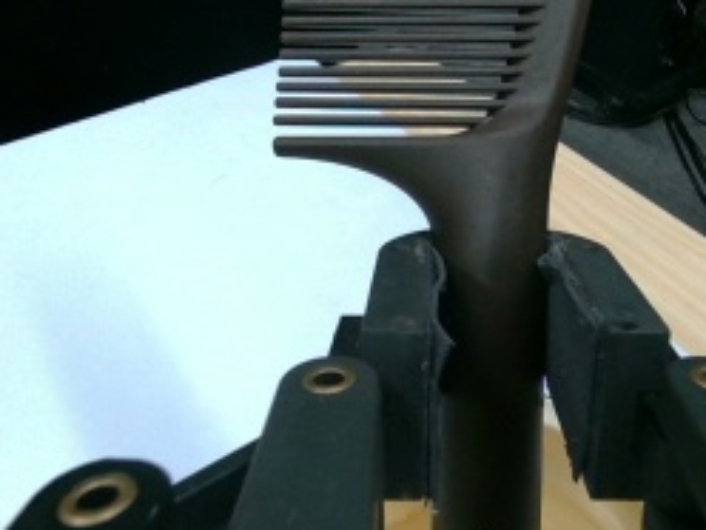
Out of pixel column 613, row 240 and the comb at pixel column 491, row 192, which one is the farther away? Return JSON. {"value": "pixel column 613, row 240"}
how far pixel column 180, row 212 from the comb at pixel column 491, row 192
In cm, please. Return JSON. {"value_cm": 28.2}
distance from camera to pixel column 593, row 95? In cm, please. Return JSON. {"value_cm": 149.1}
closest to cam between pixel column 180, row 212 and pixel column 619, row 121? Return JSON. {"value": "pixel column 180, row 212"}
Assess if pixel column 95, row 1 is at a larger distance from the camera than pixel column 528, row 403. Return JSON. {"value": true}
